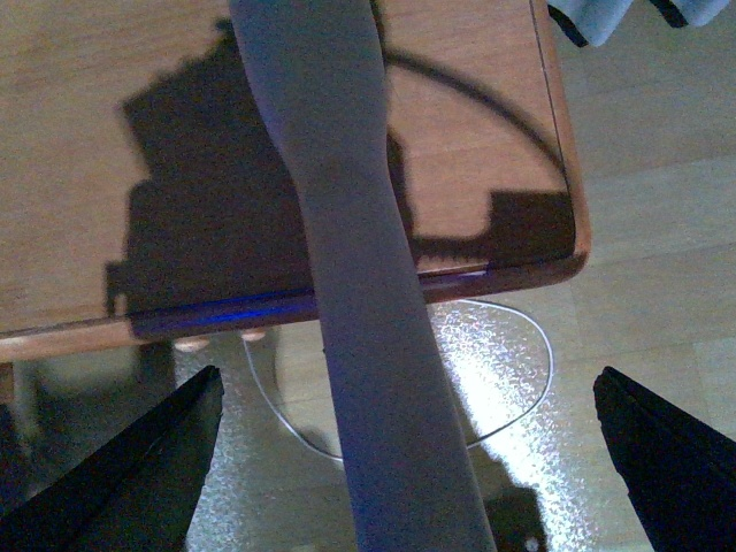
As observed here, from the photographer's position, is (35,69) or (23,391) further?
(23,391)

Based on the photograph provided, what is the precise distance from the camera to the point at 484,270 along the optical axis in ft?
0.55

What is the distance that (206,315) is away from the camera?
176 mm

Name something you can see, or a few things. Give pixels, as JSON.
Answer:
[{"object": "thin cable", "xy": [551, 365]}, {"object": "handle", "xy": [368, 345]}]

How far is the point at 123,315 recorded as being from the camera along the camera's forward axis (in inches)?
7.09

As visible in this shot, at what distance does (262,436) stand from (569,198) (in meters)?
0.63

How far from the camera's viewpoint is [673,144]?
27.91 inches

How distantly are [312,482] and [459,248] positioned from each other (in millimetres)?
611

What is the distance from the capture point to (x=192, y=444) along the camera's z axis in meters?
0.09

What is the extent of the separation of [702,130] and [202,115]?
0.80 meters

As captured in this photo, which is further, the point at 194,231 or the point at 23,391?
the point at 23,391

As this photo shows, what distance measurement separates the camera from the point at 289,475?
2.238 ft

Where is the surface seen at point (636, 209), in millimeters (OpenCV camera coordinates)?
(414, -110, 702)

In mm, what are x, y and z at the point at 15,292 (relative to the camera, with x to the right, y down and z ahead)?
(-145, 5, 186)

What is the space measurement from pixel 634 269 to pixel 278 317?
0.68m

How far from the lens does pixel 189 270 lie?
179 millimetres

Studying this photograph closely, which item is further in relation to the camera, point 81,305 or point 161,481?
point 81,305

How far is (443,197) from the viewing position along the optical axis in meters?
0.17
